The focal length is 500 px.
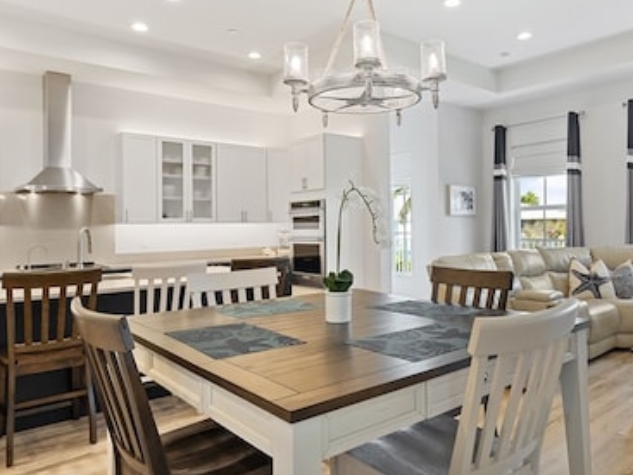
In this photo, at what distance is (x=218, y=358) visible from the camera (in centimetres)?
157

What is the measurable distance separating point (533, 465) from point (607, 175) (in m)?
5.33

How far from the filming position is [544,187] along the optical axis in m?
6.58

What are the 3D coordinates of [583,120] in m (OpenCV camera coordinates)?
(3.35, -1.47, 5.95)

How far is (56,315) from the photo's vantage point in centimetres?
327

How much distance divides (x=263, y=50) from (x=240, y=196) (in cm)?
175

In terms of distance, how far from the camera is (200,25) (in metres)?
4.63

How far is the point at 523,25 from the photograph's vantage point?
4.58m

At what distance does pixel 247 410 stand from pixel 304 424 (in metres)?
0.21

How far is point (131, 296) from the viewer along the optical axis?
364 centimetres

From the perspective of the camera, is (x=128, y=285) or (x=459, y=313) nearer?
(x=459, y=313)

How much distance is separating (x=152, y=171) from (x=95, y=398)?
9.94ft

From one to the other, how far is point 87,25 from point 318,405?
470cm

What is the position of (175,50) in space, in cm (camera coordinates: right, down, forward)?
(-150, -200, 542)

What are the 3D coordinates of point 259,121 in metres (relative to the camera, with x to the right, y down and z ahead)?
(-0.73, -1.53, 6.61)

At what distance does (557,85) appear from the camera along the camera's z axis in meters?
5.76

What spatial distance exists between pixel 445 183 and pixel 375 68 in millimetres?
4627

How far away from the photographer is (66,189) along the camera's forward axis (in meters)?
4.96

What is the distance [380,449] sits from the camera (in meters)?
1.61

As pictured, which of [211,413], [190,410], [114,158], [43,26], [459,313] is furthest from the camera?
[114,158]

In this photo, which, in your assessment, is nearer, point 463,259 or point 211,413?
point 211,413

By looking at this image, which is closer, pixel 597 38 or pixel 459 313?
pixel 459 313

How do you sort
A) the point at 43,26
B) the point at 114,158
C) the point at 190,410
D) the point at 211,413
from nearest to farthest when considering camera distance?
the point at 211,413, the point at 190,410, the point at 43,26, the point at 114,158
